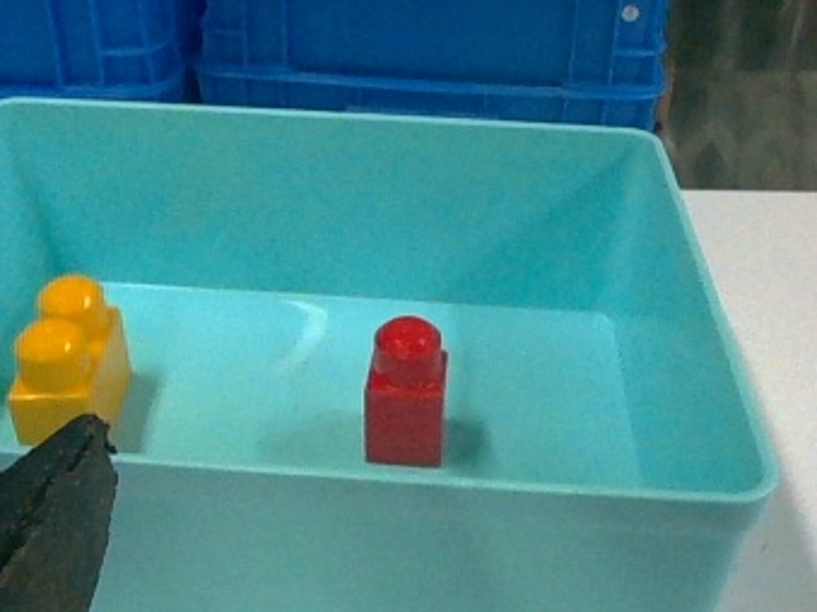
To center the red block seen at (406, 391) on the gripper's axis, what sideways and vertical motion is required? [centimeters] left by 2.3 cm, down by 16.2 cm
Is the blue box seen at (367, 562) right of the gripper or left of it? left
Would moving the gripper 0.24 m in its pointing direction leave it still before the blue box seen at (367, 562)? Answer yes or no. no
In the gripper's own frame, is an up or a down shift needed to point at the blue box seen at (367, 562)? down
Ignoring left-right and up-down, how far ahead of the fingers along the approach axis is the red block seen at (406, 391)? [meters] about 0.208 m
